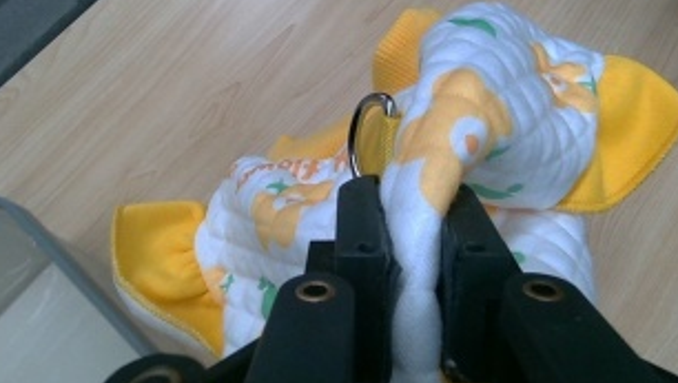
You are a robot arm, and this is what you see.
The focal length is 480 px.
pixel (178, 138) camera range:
386 millimeters
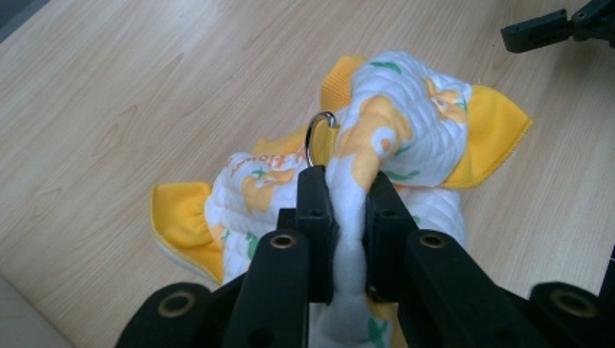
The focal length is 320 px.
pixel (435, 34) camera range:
310 millimeters
